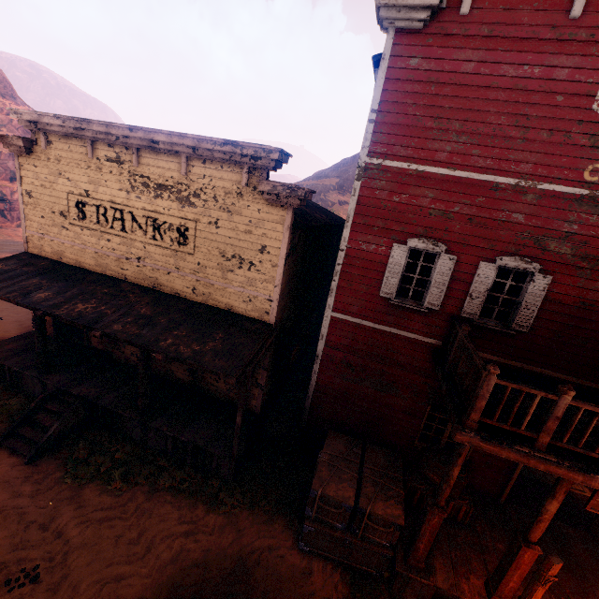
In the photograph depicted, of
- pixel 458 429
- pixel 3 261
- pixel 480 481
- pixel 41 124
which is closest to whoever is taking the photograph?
pixel 458 429

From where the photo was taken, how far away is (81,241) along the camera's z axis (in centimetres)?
1030

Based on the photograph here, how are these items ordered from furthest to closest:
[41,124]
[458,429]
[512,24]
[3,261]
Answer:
1. [3,261]
2. [41,124]
3. [512,24]
4. [458,429]

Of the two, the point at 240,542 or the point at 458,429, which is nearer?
the point at 458,429

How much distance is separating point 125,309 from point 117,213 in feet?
10.6

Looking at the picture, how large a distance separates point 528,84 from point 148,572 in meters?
12.7

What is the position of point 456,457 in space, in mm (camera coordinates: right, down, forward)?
(2893, 2910, 5527)

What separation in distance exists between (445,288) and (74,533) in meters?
10.2

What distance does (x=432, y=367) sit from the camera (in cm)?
796

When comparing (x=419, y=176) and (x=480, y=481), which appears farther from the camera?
(x=480, y=481)

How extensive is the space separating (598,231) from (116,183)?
41.0 feet

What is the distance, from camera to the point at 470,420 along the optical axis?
484 cm

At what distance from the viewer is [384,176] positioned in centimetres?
716

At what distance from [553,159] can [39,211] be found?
49.2ft

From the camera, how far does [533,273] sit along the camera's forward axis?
6.75m

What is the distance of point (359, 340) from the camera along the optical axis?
837 cm

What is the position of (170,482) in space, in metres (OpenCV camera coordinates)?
(-3.49, 4.96, 8.12)

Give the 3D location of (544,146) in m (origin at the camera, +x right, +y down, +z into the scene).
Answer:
(5.04, -3.15, 6.17)

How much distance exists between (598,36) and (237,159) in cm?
759

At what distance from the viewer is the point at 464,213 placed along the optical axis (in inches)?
270

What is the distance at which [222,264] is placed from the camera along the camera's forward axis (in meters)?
8.91

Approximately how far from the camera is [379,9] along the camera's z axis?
6301 millimetres

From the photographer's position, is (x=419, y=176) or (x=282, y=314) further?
(x=282, y=314)
